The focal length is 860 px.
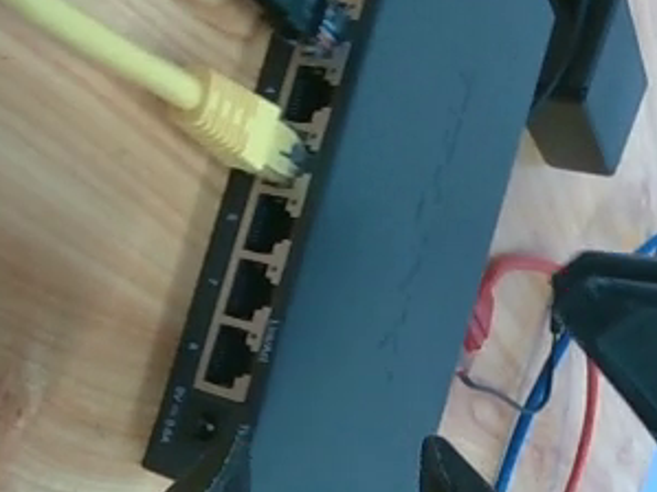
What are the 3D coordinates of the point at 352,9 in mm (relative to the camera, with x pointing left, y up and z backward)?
(-5, 49, -186)

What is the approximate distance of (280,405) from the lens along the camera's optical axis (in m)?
0.18

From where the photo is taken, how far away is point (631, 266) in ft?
0.71

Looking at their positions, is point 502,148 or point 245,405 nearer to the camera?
point 245,405

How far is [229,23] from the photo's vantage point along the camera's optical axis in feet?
0.60

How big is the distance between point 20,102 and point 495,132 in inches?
5.69

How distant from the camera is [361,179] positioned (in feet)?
0.63

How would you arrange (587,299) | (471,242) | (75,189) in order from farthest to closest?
1. (471,242)
2. (587,299)
3. (75,189)

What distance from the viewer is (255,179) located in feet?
0.61

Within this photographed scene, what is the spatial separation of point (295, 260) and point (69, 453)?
0.192 feet

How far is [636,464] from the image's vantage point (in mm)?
742

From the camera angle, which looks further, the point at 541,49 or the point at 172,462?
the point at 541,49

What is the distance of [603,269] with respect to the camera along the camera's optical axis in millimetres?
214

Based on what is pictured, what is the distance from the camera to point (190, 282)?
0.18 m

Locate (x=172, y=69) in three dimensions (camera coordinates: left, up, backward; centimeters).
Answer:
(2.6, 2.9, -14.9)

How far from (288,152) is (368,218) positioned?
0.089 ft
